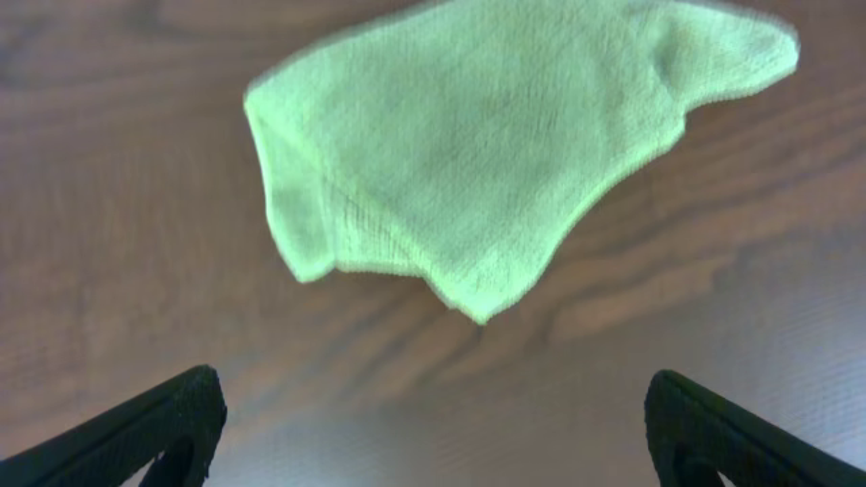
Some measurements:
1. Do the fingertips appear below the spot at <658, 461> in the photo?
no
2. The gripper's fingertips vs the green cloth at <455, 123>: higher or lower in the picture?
lower
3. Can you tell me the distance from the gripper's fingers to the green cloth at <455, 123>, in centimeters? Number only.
15
